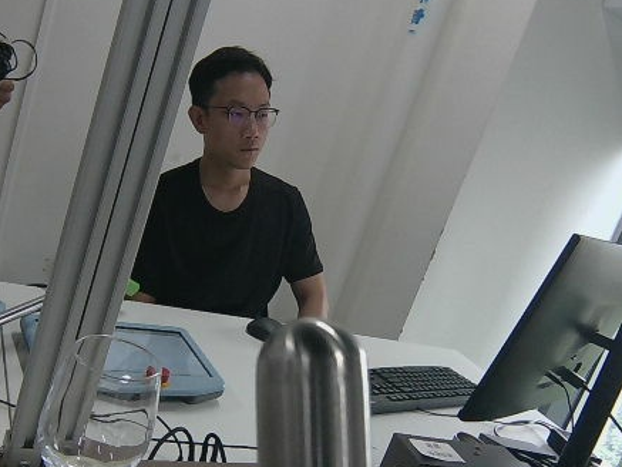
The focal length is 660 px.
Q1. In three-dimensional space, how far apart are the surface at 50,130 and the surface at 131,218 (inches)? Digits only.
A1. 77.7

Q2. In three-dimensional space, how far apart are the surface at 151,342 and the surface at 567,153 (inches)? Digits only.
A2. 76.6

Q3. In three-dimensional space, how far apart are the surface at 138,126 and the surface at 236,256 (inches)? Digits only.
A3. 41.2

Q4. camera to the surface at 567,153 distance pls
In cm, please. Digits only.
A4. 255.4

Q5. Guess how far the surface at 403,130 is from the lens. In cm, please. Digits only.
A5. 261.4

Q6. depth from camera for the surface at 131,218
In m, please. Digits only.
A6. 0.555

